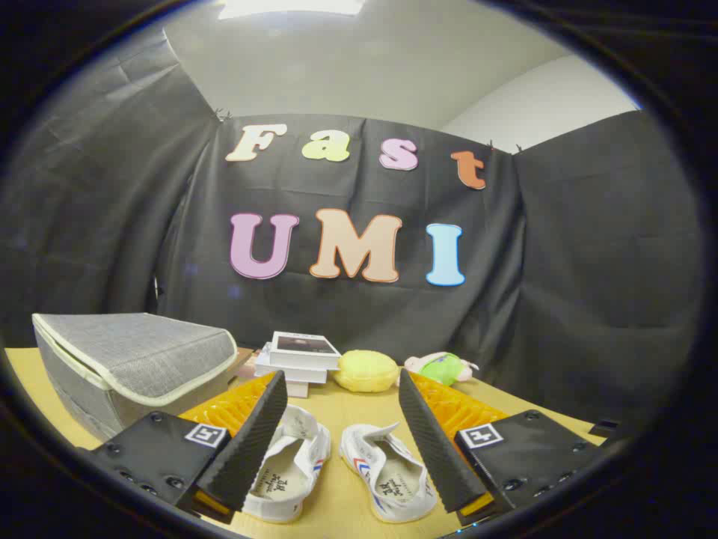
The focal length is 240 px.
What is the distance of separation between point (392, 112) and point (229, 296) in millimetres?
2157

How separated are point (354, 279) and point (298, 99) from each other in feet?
5.906

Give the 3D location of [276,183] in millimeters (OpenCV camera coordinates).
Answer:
(-386, -467, 1047)

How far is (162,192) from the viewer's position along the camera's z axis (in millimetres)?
779

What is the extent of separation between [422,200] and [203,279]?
43.54 inches

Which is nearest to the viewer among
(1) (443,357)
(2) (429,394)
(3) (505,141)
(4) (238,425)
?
(4) (238,425)

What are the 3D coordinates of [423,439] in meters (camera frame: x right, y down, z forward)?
(0.030, 0.087, 0.083)

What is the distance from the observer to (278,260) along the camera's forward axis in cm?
101.1

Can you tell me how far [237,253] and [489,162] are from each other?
1.499 m

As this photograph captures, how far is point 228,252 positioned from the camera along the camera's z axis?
977mm

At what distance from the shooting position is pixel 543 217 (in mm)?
997

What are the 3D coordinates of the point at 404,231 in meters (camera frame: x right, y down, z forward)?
(0.207, -0.199, 1.096)

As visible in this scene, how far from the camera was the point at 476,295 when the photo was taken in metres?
1.046

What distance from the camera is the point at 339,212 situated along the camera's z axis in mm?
1066

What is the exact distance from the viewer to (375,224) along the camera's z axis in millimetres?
1080

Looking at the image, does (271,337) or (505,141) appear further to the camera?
(505,141)

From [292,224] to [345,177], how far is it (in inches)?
14.49

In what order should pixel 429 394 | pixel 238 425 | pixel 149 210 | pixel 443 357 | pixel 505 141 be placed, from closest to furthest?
1. pixel 238 425
2. pixel 429 394
3. pixel 443 357
4. pixel 149 210
5. pixel 505 141

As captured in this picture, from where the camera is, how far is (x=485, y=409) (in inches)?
3.26

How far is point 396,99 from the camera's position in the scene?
66.54 inches

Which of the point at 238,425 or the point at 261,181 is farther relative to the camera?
the point at 261,181

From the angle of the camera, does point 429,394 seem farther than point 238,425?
Yes

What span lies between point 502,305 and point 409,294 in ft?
1.663
